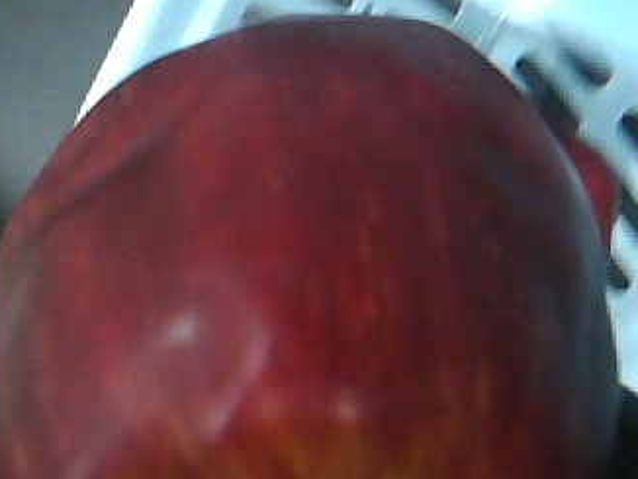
Input: Work out how far the surface at (578, 259) is from the camera's viewpoint. Measure in centimeters. Use a full sentence.
Output: The estimated depth of the surface at (578, 259) from the camera is 9.9 cm.
Input: please estimate depth for the surface at (474, 225)
Measure in centimeters. Use a full sentence.
Output: The surface at (474, 225) lies at roughly 9.1 cm from the camera.
Input: Kindly provide the distance between the red apple seen at (294, 366) and the surface at (204, 280). Measure in centimeters. Use a full sentence.
Output: The direct distance between the red apple seen at (294, 366) and the surface at (204, 280) works out to 1.1 cm.
Input: How far away does the red apple seen at (294, 366) sit from the point where this was shot (centimeters)? Use a full sentence.
Output: The red apple seen at (294, 366) appears at a camera distance of 8.2 cm.
